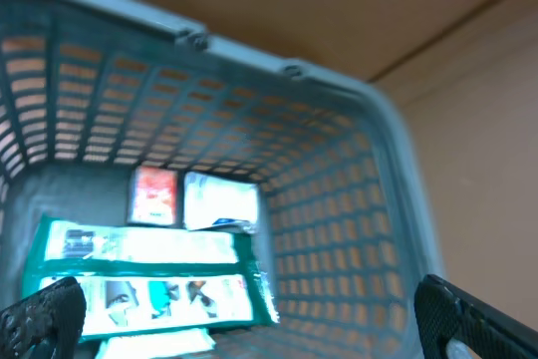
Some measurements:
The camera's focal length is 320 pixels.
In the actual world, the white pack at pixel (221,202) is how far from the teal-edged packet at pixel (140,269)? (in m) Around 0.152 m, point to point.
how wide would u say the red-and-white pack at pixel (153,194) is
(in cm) It's about 6.2 cm across.
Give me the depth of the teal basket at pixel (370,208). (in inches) 15.4 in from the camera.
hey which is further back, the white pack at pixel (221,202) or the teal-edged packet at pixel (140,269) It would be the white pack.
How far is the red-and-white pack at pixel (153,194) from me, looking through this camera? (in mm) That's 428 mm.
